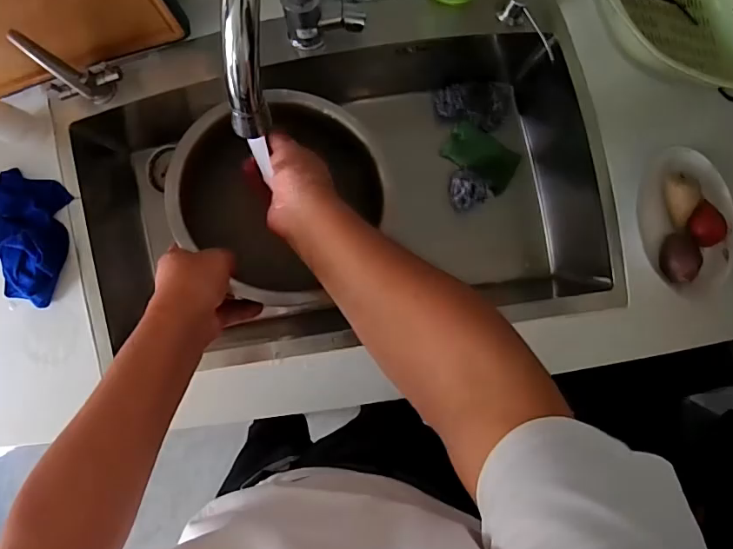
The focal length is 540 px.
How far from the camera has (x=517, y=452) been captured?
291mm

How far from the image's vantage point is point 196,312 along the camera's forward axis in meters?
0.429

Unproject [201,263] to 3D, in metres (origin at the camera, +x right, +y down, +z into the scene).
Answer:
(-0.148, -0.011, 0.467)

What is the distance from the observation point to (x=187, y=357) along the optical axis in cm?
42.0

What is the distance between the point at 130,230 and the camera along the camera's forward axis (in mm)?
847

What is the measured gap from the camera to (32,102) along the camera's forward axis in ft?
2.051

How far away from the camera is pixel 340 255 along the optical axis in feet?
1.472

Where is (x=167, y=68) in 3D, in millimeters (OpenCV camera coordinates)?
(-260, -304, 688)

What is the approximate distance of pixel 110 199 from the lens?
86.0cm

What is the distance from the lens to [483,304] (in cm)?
40.1

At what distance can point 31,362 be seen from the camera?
0.637 meters

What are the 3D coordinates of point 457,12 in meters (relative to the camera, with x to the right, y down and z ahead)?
(0.153, -0.370, 0.692)
